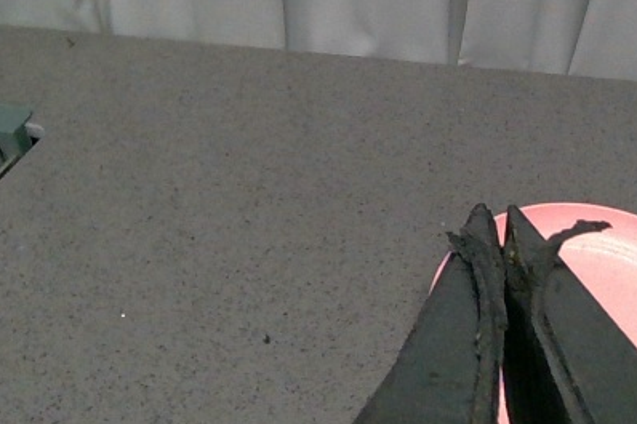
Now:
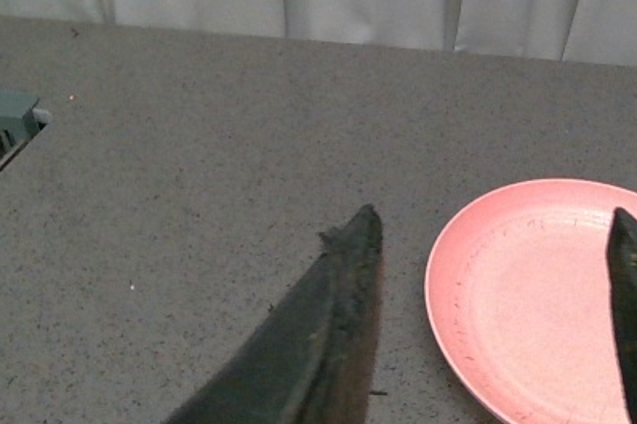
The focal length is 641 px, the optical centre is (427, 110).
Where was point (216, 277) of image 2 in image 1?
[211, 305]
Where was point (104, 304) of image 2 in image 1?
[94, 334]
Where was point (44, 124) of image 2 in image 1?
[36, 138]
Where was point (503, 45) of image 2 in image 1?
[508, 59]
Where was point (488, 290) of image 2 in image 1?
hidden
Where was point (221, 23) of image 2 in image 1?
[220, 33]
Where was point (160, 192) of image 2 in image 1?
[154, 213]
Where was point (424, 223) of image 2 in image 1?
[427, 247]
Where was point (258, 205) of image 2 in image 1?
[255, 227]
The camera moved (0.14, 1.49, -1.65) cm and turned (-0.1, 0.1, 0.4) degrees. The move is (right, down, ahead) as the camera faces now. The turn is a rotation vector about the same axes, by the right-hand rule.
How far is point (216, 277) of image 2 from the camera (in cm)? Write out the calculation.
Same point in image 1: (211, 305)
Lens distortion: small
Without the rotation = (211, 305) rotated by (0.1, -0.1, -0.4) degrees = (211, 305)
Disparity in y = 305 - 277 = 28 px
Pixels from centre = 305 - 110 = 195 px
Depth = (focal length * move down - pixels from centre * move ahead) / disparity = (641 * 1.49 - 195 * (-1.65)) / 28 = (955.09 - (-321.75)) / 28 = 1276.84 / 28 = 45.6 cm
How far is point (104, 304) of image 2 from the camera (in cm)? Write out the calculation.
Same point in image 1: (94, 334)
Lens distortion: small
Without the rotation = (94, 334) rotated by (0.1, -0.1, -0.4) degrees = (94, 335)
Disparity in y = 335 - 304 = 31 px
Pixels from centre = 335 - 110 = 225 px
Depth = (focal length * move down - pixels from centre * move ahead) / disparity = (641 * 1.49 - 225 * (-1.65)) / 31 = (955.09 - (-371.25)) / 31 = 1326.34 / 31 = 42.8 cm
